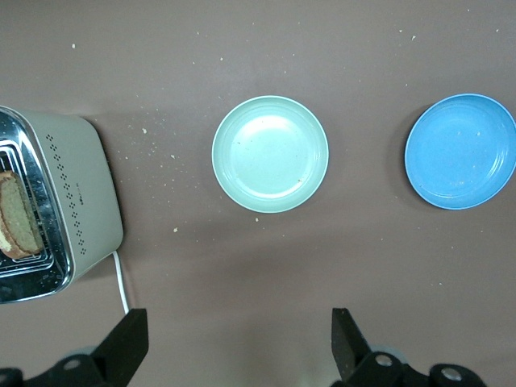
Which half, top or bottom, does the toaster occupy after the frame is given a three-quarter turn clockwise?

bottom

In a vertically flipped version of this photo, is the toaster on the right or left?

left

